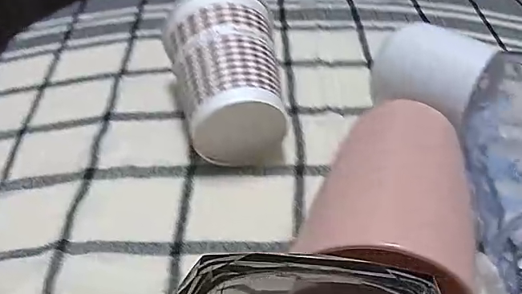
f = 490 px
Prompt: Would the pink cup at pixel x=393, y=202 get closer to the centre if the camera's view shifted left?
(a) no
(b) yes
Response: (a)

Prompt: Which side edge of the image does the pink cup at pixel x=393, y=202 fail to be nearer to than the patterned paper cup at pixel x=228, y=72, right or left?
(a) left
(b) right
Response: (a)

Prompt: Trimming the picture strip by strip from its top, does the patterned paper cup at pixel x=228, y=72 survive longer than the pink cup at pixel x=393, y=202?
(a) no
(b) yes
Response: (a)

Prompt: Would the checked cloth at pixel x=67, y=206 be right of centre in a horizontally flipped copy of this image?
(a) no
(b) yes
Response: (b)

